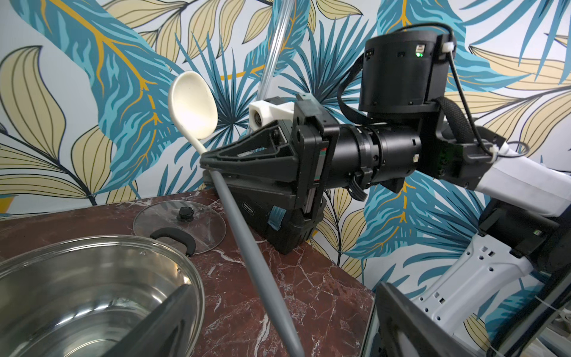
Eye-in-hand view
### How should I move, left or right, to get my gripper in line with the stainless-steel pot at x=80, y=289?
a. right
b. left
b

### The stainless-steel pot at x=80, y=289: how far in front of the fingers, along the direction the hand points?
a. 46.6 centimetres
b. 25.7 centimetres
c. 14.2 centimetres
c

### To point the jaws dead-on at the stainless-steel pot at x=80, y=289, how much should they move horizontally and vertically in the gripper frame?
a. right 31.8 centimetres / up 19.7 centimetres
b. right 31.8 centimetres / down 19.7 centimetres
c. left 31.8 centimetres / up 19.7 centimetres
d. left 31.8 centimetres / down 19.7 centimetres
d

